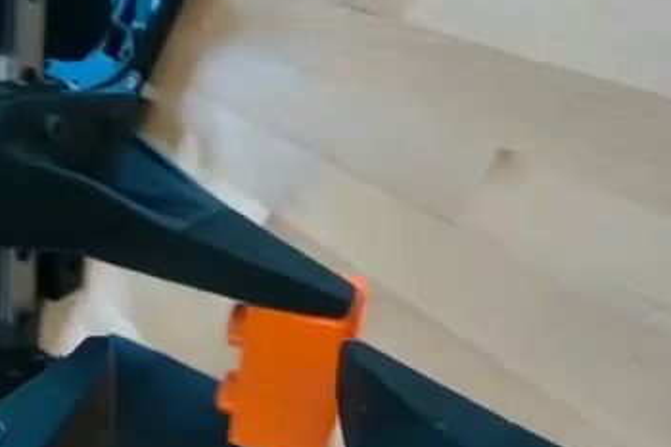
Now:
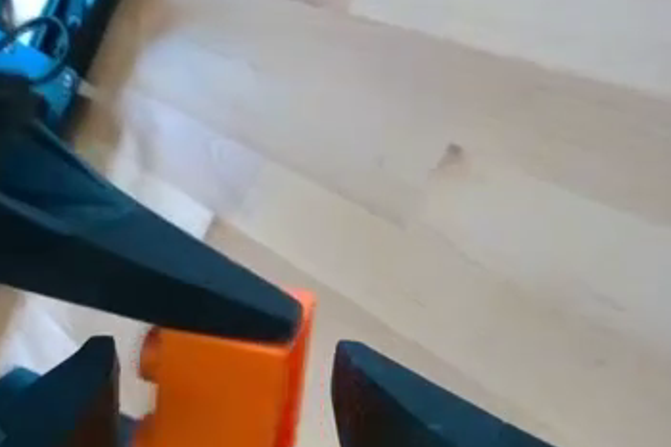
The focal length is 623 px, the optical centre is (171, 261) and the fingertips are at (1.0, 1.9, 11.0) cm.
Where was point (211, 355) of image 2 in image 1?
[285, 326]
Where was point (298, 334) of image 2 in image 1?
[353, 313]
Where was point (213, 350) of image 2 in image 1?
[287, 322]
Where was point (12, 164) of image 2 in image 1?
[126, 172]
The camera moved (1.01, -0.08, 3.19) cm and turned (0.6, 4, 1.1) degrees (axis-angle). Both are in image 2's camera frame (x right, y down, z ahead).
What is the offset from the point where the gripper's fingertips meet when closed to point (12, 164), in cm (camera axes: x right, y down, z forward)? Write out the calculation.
In image 1: (126, 172)
Lens distortion: small
With the camera's turn undone = (126, 172) rotated by (-0.6, -4, -1.1) degrees = (80, 179)
Parallax in x = 80 − 12 = 68 px
Pixels from centre = 80 − 171 = -91 px
Depth = (focal length × move right − pixels from centre × move ahead) ÷ parallax = (623 × 1.01 − (-91) × 3.19) ÷ 68 = (629.23 − (-290.29)) ÷ 68 = 919.52 ÷ 68 = 13.5 cm
Right of the camera = (x − centre x) × depth ÷ focal length = (12 − 171) × 13.5 ÷ 623 = -3.4 cm
Down from the camera = (y − centre y) × depth ÷ focal length = (164 − 261) × 13.5 ÷ 623 = -2.1 cm
Offset = (right, down, depth) − fingertips = (-3.4, -2.1, 13.5) − (1.0, 1.9, 11.0) = (-4.4, -4.0, 2.5) cm
Between the fingers? no
